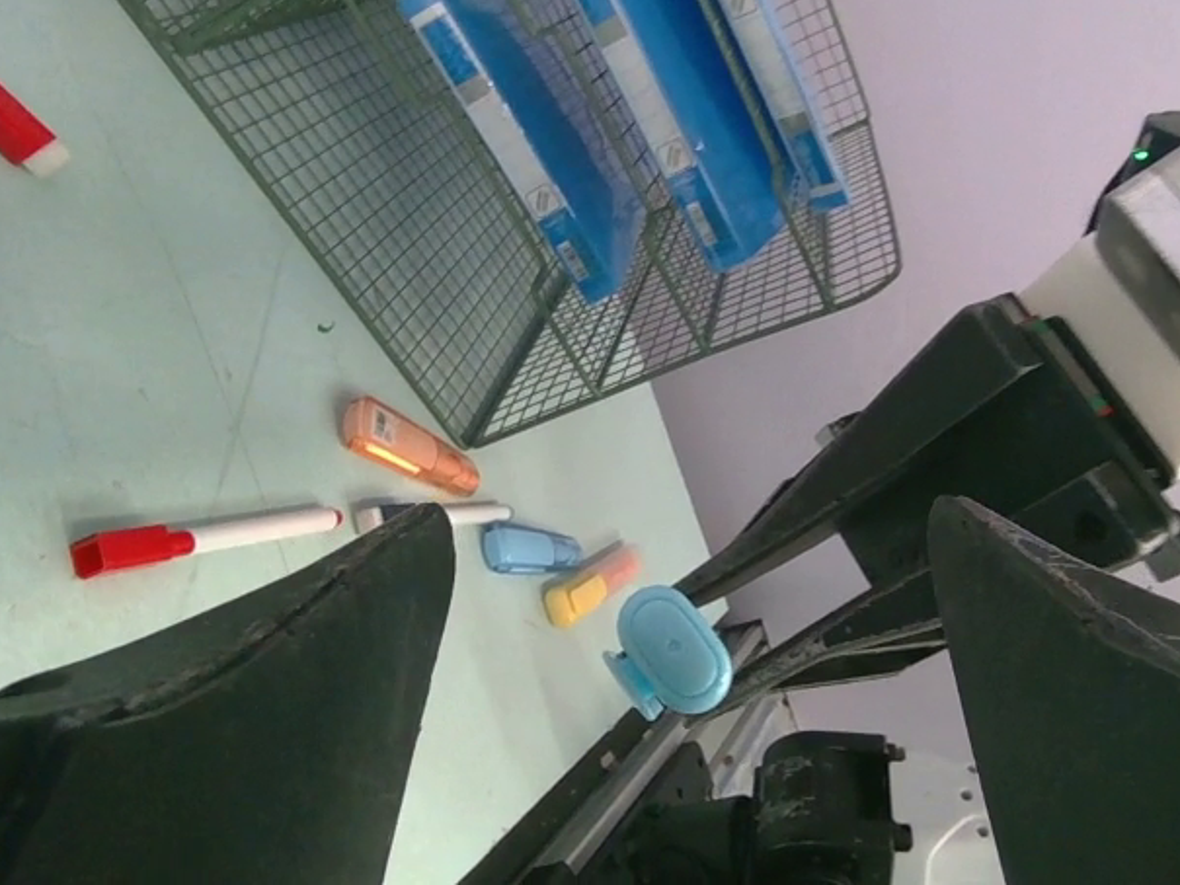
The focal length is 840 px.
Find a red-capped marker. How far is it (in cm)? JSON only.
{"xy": [125, 548], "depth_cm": 26.0}
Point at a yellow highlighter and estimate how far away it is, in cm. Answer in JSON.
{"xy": [574, 593], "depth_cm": 48.4}
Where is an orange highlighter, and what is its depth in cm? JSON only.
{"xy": [385, 435], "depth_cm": 38.4}
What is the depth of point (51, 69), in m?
0.304
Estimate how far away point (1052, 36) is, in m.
0.651
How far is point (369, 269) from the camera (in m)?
0.430
